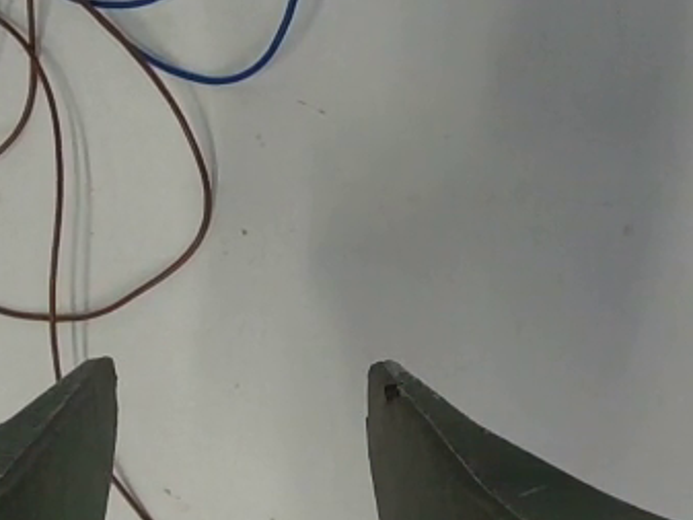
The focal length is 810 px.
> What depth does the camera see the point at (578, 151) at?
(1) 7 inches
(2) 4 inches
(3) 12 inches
(1) 7 inches
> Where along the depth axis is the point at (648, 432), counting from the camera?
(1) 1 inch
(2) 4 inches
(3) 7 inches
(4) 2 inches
(3) 7 inches
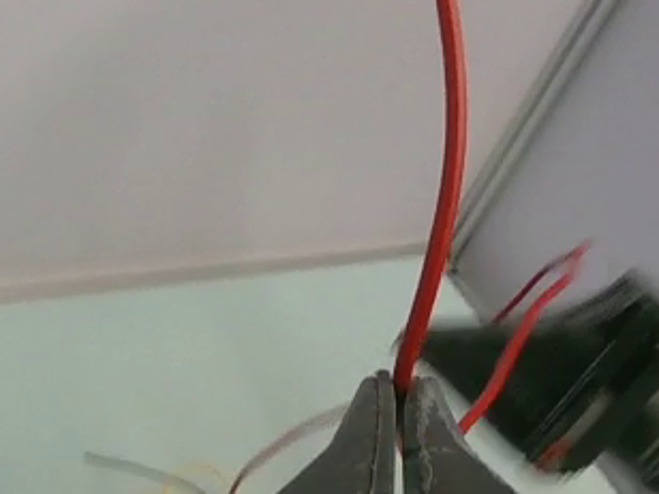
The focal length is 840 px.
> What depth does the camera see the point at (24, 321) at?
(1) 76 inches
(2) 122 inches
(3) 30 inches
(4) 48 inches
(3) 30 inches
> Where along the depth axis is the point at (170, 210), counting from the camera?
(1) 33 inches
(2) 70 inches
(1) 33 inches
